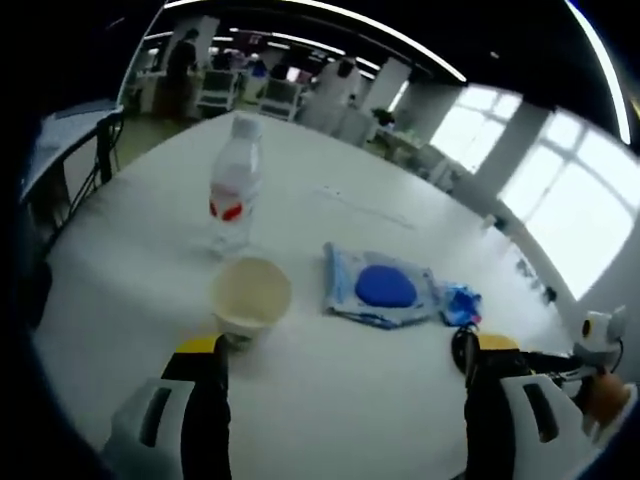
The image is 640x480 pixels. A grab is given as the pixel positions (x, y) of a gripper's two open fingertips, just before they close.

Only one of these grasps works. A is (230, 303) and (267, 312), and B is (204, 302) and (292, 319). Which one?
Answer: B

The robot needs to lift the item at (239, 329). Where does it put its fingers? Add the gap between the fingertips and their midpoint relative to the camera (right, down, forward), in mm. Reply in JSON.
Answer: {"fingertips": [[204, 298], [294, 316]], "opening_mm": 88, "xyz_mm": [-84, 57, 174]}

